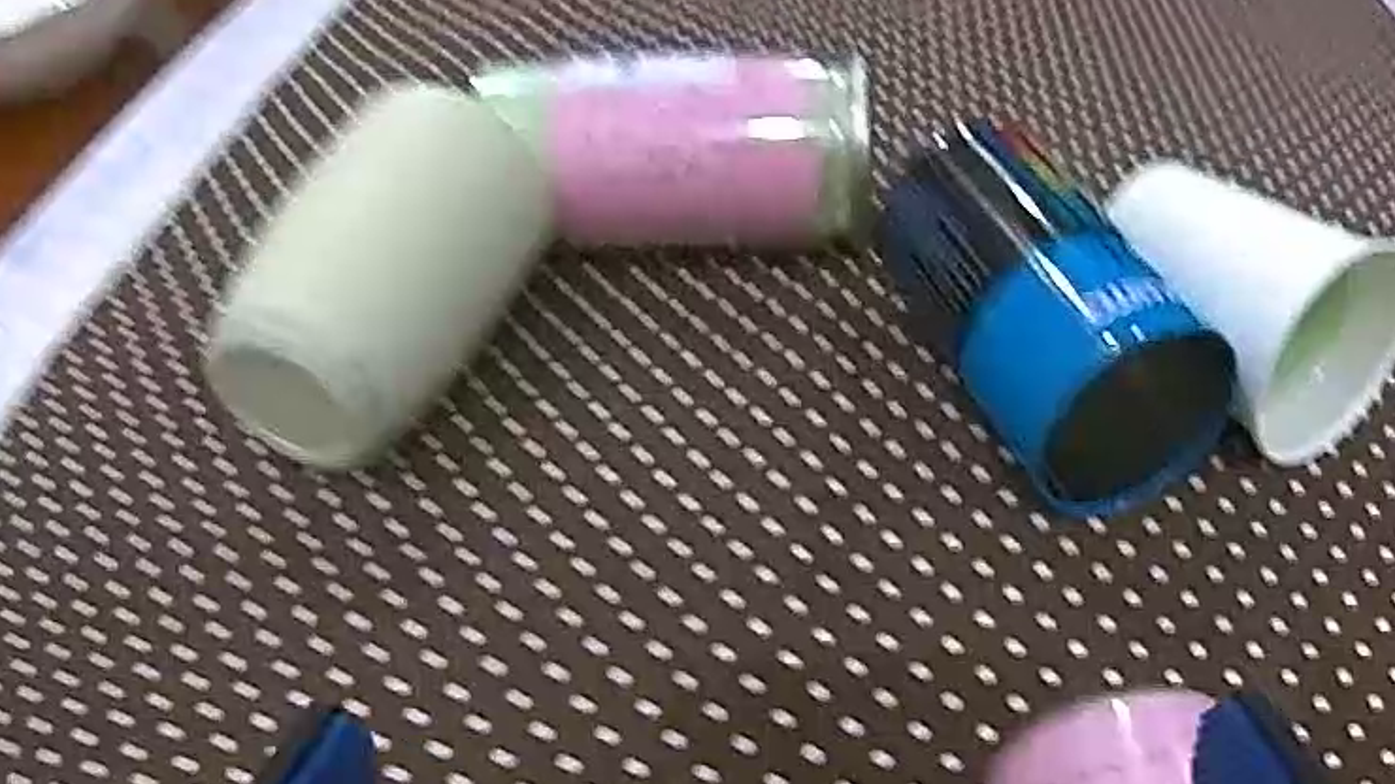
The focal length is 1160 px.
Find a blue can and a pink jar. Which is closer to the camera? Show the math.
Blue can: at (1062, 326), depth ≈ 28.8 cm
Pink jar: at (692, 147), depth ≈ 36.1 cm
Comparison: 28.8 < 36.1
Closer: blue can
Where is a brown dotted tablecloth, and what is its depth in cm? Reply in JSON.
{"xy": [692, 613], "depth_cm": 29.2}
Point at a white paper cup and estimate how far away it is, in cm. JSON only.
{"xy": [1279, 300], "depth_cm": 29.5}
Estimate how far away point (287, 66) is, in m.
0.529
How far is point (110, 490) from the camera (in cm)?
32.2
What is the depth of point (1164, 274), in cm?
33.0
